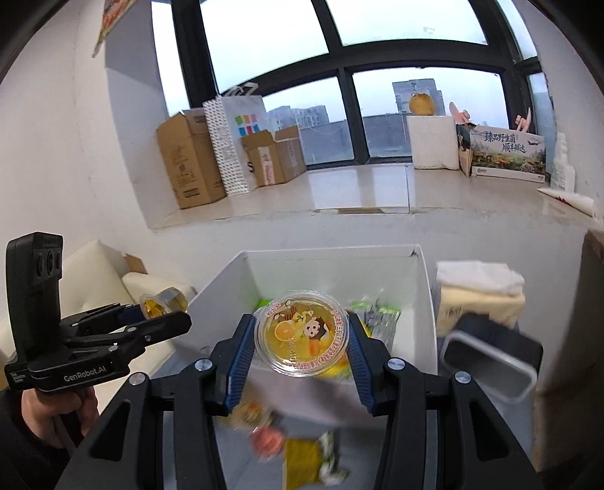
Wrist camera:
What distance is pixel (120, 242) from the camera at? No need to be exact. Approx. 101 cm.
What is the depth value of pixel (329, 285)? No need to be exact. Approx. 36 cm.
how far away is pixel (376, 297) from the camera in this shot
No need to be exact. Approx. 34 cm.
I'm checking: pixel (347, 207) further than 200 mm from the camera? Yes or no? Yes.
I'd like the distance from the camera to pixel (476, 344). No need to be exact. Approx. 18 cm.
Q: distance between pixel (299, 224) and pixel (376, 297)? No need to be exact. Approx. 23 cm.
